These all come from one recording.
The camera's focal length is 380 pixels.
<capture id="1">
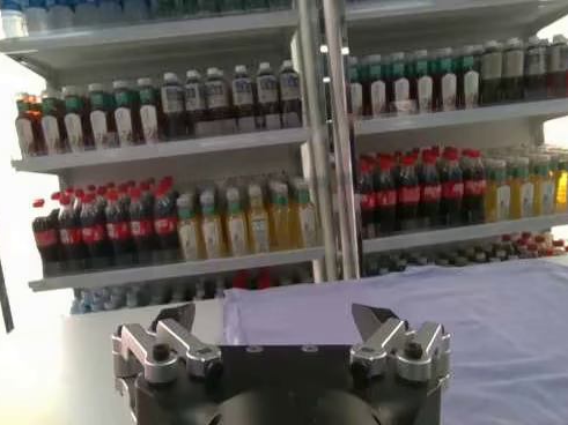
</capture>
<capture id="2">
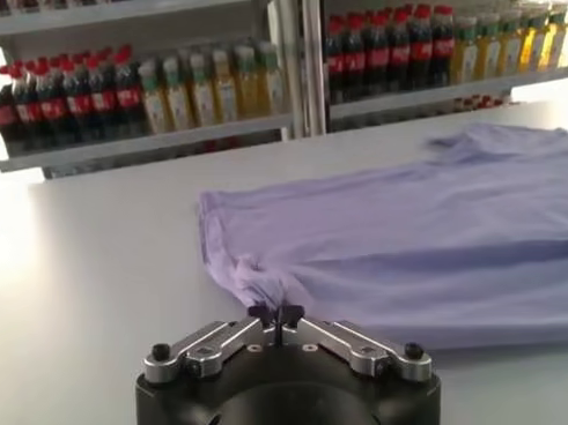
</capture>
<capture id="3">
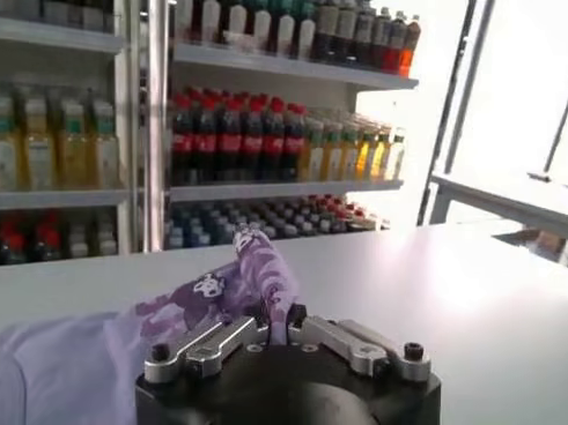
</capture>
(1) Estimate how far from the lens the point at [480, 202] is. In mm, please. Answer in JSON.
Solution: {"value_mm": 1179}
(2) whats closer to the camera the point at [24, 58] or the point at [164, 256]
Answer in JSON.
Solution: {"value": "point at [164, 256]"}
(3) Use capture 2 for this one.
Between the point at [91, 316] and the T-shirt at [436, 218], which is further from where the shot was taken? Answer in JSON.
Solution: {"value": "T-shirt at [436, 218]"}
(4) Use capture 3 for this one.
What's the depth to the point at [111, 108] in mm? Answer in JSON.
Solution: {"value_mm": 886}
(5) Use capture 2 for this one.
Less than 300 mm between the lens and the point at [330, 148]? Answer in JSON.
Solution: {"value": false}
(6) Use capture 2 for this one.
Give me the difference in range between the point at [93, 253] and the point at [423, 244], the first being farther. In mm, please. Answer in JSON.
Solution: {"value_mm": 61}
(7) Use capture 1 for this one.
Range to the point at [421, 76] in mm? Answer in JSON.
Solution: {"value_mm": 1218}
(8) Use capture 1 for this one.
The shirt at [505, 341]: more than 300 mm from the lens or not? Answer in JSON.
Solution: {"value": true}
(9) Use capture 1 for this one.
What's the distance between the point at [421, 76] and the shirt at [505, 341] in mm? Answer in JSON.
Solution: {"value_mm": 982}
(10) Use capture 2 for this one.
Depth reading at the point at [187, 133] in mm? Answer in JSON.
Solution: {"value_mm": 1123}
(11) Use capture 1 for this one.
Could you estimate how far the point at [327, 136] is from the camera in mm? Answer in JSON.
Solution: {"value_mm": 1139}
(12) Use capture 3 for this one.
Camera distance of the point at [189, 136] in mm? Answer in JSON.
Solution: {"value_mm": 987}
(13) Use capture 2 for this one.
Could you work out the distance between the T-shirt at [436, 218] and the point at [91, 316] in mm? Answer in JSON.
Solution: {"value_mm": 321}
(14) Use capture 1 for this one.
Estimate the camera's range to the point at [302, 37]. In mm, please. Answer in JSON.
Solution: {"value_mm": 1163}
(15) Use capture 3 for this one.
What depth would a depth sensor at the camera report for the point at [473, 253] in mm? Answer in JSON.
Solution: {"value_mm": 646}
